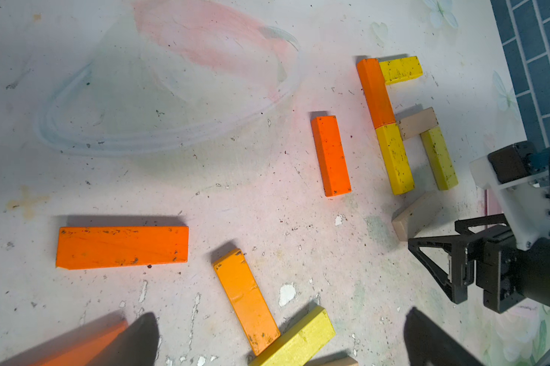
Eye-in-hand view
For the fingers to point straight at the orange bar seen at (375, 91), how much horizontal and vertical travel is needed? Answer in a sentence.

It needs 12.7 cm right and 2.5 cm up.

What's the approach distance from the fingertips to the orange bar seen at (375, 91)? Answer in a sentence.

I'd say 28.3 cm.

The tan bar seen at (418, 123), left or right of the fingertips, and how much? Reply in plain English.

20.2 cm right to line up with the tan bar seen at (418, 123).

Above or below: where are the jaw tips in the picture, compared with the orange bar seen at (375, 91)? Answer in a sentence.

The jaw tips appear below the orange bar seen at (375, 91) in the picture.

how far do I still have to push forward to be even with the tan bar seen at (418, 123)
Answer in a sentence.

The tan bar seen at (418, 123) is 29.4 cm ahead.

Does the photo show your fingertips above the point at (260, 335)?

Yes.

